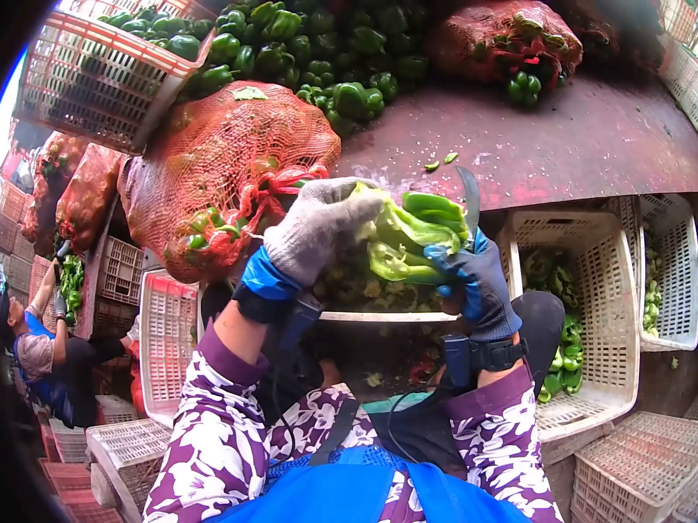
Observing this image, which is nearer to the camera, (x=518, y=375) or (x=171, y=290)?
(x=518, y=375)

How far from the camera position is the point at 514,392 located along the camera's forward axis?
0.794ft

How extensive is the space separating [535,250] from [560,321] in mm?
489

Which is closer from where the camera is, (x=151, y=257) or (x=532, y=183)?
(x=532, y=183)

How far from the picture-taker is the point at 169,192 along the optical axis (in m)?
0.366

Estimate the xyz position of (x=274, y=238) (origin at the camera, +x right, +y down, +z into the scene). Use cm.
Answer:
(-7.6, -2.3, 26.5)

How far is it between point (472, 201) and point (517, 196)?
0.744 feet

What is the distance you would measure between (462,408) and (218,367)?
301mm

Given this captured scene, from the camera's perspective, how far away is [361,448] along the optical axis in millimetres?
321

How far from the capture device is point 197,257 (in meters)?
0.335

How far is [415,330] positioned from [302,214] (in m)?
0.622

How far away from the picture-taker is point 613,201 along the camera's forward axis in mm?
523

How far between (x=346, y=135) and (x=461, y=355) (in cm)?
49.6

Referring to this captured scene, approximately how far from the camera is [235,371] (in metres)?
0.284

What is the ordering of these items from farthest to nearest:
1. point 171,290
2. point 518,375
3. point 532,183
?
point 171,290 > point 532,183 > point 518,375

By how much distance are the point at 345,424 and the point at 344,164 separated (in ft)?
1.640

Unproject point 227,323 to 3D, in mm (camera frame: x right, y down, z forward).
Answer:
(-139, 69, 276)

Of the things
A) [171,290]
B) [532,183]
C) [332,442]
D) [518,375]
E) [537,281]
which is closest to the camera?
[518,375]

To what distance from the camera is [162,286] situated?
2.630 feet

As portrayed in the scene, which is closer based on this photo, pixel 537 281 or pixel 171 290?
pixel 537 281

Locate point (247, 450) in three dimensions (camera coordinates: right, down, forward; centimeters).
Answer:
(-12.1, 20.8, 22.8)

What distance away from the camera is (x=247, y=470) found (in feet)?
0.682

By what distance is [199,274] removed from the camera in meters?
0.386
